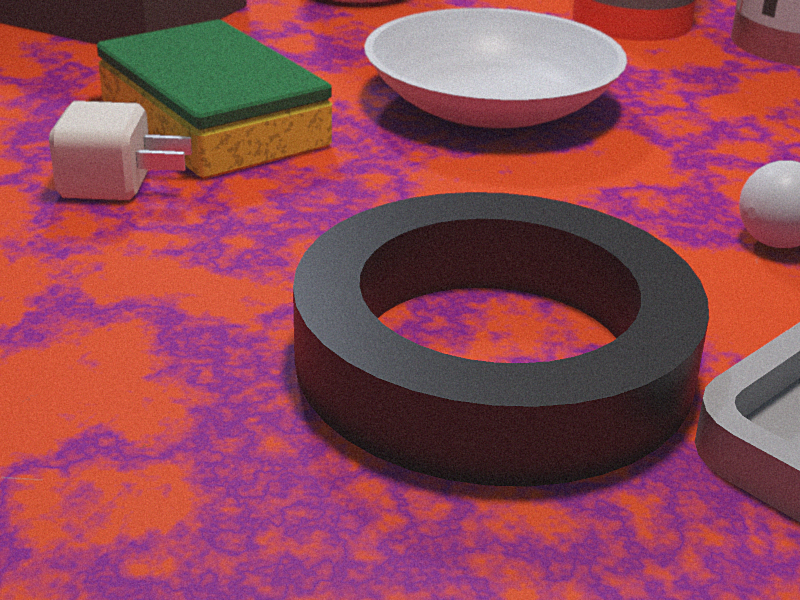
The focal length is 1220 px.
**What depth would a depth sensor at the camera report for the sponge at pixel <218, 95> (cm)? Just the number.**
43.4

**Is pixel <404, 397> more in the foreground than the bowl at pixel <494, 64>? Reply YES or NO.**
YES

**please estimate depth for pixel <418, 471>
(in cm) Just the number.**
29.8

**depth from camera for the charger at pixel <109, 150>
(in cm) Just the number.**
40.4

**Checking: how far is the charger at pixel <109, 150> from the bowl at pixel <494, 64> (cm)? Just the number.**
19.0

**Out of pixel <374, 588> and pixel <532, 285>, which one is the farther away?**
pixel <532, 285>

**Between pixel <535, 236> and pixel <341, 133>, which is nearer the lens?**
pixel <535, 236>

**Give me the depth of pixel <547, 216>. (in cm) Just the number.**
36.4

